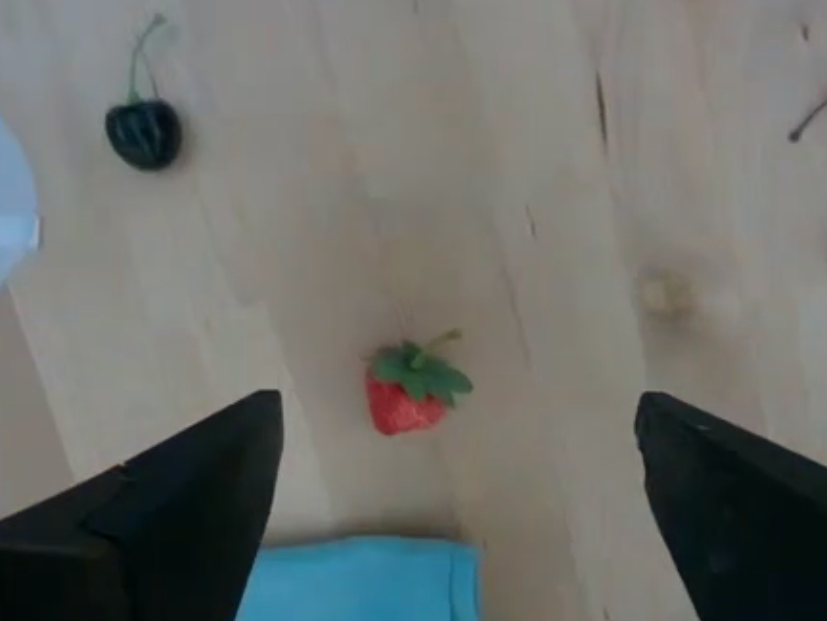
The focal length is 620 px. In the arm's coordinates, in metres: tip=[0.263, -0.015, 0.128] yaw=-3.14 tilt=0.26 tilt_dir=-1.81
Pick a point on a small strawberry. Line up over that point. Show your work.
Small strawberry: at (414, 384)
Where the gripper would land: (411, 328)
Gap right in the image ≈ 0.000 m
Gap up in the image ≈ -0.017 m
Image right, in the arm's axes = (cos(yaw), sin(yaw)) = (cos(-3.14), sin(-3.14)) = (-1.000, -0.002)
Image up, in the arm's axes = (-sin(yaw), cos(yaw)) = (0.002, -1.000)
Move = gap right · image right + gap up · image up = 0.000 · (-1.000, -0.002) + (-0.017) · (0.002, -1.000) = (0.000, 0.017) m
Target = tip + move = (0.263, -0.015) + (0.000, 0.017) = (0.263, 0.002) m
Distance to move = √(0.000² + 0.017²) = 0.017 m
Lined up to begin with (within 0.02 m)? 0.017 < 0.02, so yes
